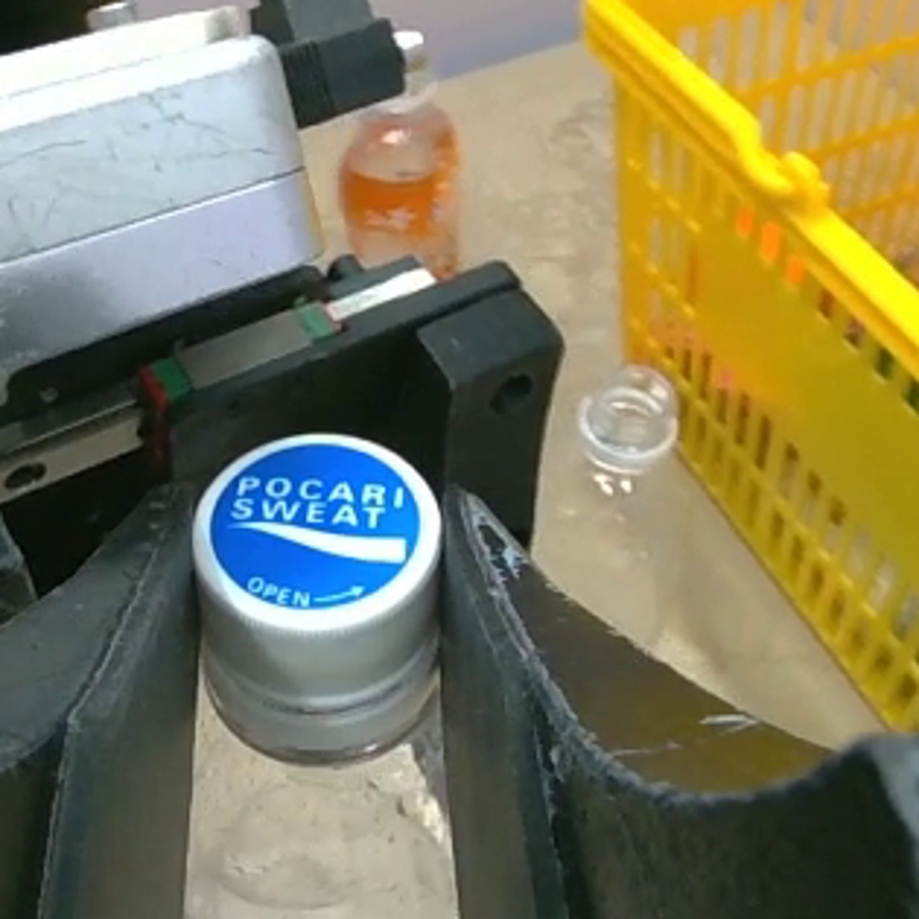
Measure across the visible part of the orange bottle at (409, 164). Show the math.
Actual size ≈ 5.2 cm
Edge pixels: (342, 164), (459, 164)
Apparent size = 459 - 342 = 117 px
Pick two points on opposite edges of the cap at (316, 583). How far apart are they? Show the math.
Actual size ≈ 3.5 cm
Edge pixels: (316, 436), (316, 759)
Apparent size = 759 - 436 = 323 px
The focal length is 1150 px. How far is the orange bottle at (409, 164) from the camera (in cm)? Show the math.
Depth = focal length * actual size / apparent size = 1150 * 5.2 / 117 = 51.1 cm
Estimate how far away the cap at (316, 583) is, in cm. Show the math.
Depth = focal length * actual size / apparent size = 1150 * 3.5 / 323 = 12.5 cm
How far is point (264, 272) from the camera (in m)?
0.114
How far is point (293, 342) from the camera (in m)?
0.165
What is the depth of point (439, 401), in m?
0.168
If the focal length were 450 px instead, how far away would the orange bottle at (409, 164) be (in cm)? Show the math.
Depth = focal length * actual size / apparent size = 450 * 5.2 / 117 = 20.0 cm
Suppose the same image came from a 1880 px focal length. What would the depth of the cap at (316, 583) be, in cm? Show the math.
Depth = focal length * actual size / apparent size = 1880 * 3.5 / 323 = 20.4 cm
